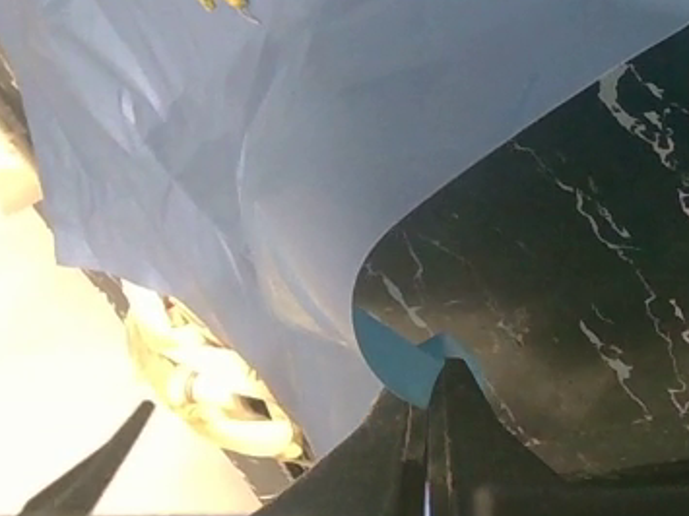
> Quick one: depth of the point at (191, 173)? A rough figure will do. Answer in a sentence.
The camera is separated from the point at (191, 173) by 0.43 m.
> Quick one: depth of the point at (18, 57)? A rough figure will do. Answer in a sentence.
The camera is separated from the point at (18, 57) by 0.55 m.
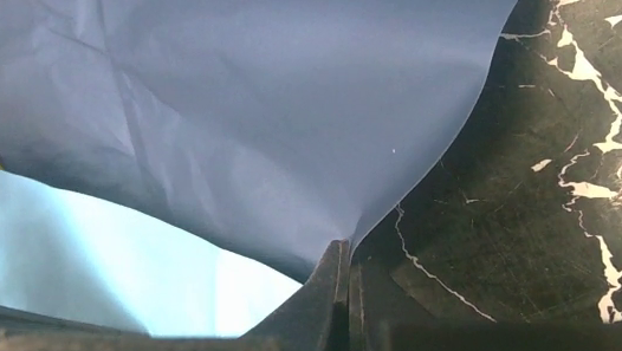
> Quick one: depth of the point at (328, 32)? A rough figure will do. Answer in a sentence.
The camera is separated from the point at (328, 32) by 0.18 m.
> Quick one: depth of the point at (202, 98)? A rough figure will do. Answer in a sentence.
The camera is separated from the point at (202, 98) by 0.21 m.
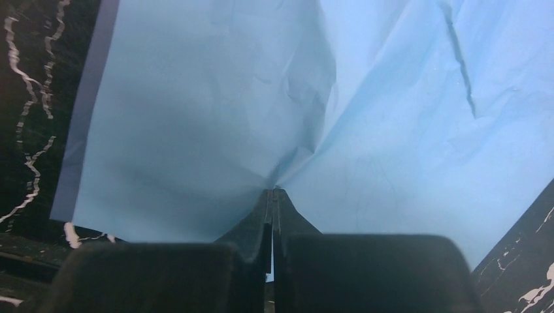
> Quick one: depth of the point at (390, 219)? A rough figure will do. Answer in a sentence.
The camera is separated from the point at (390, 219) by 0.18 m.
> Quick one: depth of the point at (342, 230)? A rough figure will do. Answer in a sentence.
The camera is separated from the point at (342, 230) by 0.18 m.
